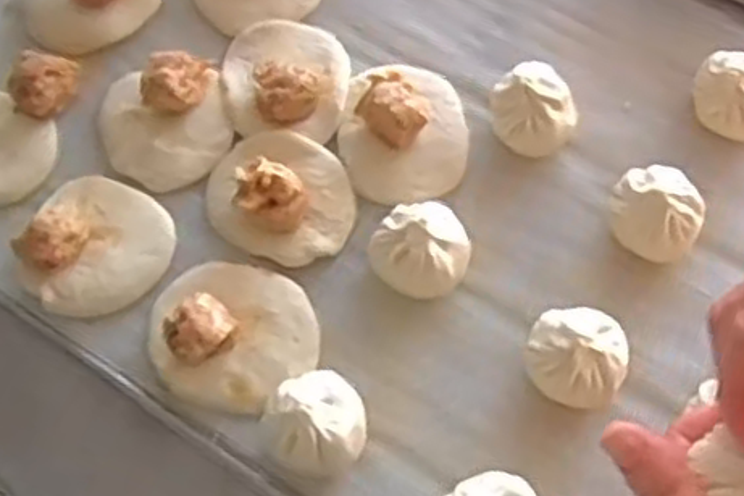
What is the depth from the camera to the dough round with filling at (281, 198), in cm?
59.8
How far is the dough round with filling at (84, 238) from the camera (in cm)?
58.7
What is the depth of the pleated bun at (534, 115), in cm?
60.9
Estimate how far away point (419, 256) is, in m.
0.56
